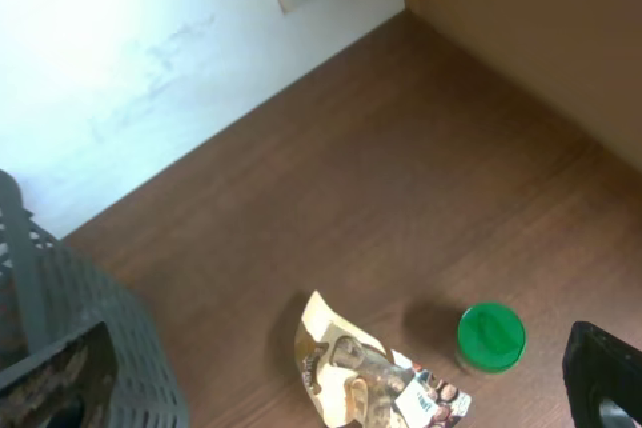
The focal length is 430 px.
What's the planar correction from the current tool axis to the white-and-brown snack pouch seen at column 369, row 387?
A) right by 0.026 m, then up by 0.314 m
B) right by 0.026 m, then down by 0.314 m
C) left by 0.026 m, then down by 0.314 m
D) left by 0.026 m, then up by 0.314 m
B
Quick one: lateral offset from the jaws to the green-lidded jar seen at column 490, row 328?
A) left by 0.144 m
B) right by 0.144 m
B
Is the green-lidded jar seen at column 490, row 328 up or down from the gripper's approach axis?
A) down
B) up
A
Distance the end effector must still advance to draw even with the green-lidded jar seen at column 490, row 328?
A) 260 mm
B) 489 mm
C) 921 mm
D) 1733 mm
A
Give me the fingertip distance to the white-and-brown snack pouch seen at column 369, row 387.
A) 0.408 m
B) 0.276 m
A
